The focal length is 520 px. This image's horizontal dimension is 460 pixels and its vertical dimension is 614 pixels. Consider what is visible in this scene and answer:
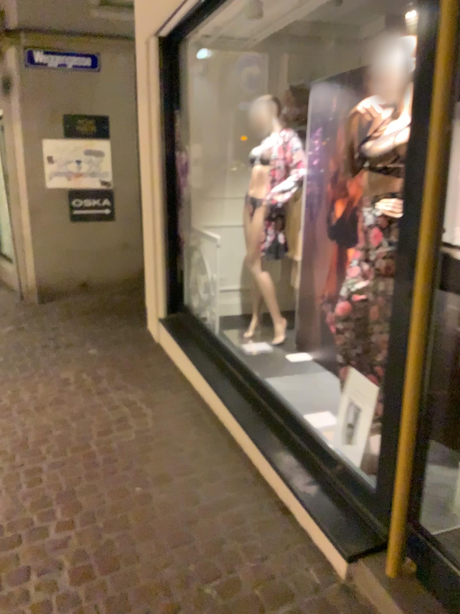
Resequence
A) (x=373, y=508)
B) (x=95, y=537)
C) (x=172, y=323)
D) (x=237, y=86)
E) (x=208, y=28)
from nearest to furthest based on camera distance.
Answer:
(x=373, y=508)
(x=95, y=537)
(x=208, y=28)
(x=237, y=86)
(x=172, y=323)

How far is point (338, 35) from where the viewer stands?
4141 millimetres

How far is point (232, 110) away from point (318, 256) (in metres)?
1.53

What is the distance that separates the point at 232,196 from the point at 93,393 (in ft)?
6.45

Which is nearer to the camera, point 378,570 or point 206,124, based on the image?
point 378,570

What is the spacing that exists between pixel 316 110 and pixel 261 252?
1.04 m

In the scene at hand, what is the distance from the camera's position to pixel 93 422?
3080 millimetres

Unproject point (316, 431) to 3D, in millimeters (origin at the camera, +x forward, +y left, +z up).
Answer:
(2330, -394, -594)

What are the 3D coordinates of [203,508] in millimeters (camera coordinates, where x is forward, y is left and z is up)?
(2203, 108, -889)

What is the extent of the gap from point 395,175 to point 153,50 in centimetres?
273

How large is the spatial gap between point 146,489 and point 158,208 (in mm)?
2658

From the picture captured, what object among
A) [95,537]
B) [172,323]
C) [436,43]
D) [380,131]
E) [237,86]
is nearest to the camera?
[436,43]

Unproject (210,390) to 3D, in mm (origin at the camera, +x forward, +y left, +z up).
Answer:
(3271, 115, -575)

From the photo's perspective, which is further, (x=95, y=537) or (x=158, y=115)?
(x=158, y=115)

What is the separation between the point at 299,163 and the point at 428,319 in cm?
229

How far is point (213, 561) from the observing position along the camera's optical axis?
1.89m

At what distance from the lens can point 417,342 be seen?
4.68 ft

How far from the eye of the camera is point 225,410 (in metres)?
3.00

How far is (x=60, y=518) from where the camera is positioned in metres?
2.19

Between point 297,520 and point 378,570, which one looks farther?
point 297,520

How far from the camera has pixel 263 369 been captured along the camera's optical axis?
11.1 feet

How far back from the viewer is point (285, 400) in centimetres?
280

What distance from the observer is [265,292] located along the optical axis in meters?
3.91
